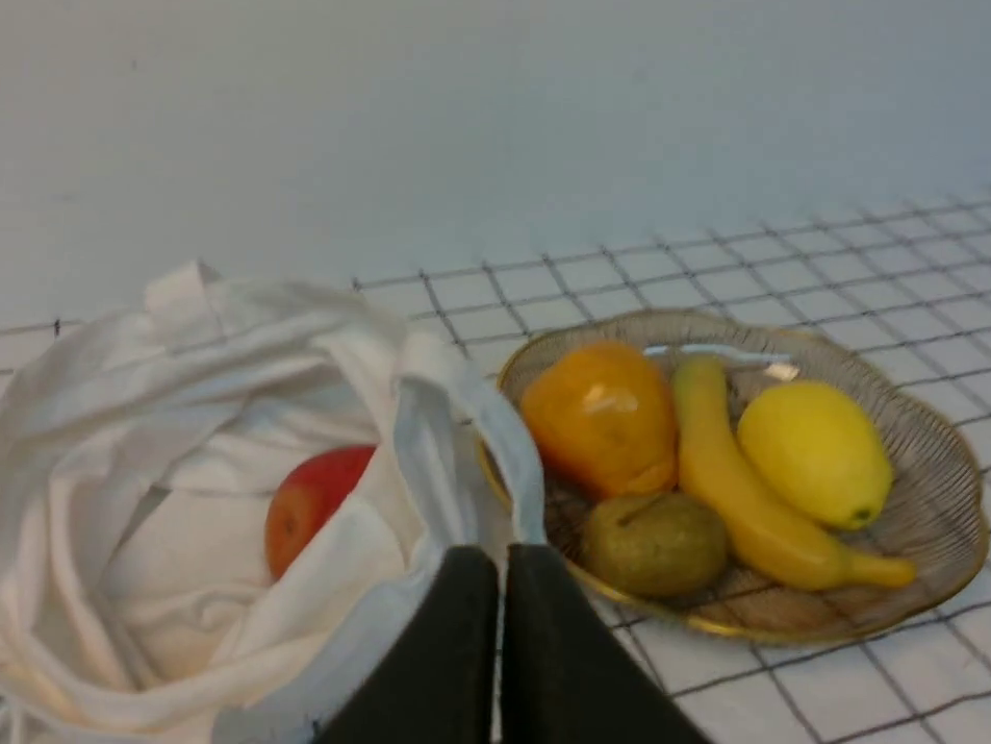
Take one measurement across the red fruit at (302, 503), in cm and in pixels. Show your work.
Actual span ~ 5.7 cm
Opposite edges: (265, 548), (352, 446)
Span in the image = sqrt((352 - 265)**2 + (548 - 446)**2) = 134 px
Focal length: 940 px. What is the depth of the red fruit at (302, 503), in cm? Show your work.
Depth = focal length * actual span / span in the image = 940 * 5.7 / 134 = 40.0 cm
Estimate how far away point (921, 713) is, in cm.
39.3
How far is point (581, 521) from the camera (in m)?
0.452
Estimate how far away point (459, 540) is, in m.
0.344
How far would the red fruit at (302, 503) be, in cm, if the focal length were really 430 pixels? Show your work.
Depth = focal length * actual span / span in the image = 430 * 5.7 / 134 = 18.3 cm
